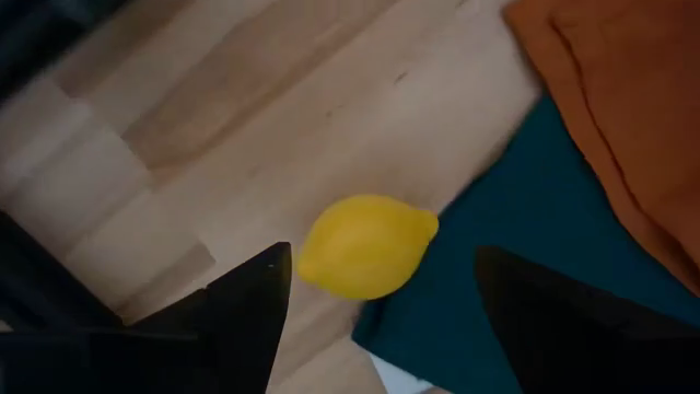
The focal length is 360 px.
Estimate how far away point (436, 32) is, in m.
0.16
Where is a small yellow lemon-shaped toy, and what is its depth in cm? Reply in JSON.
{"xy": [370, 235], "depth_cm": 14.4}
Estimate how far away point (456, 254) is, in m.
0.17
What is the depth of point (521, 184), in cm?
17.1
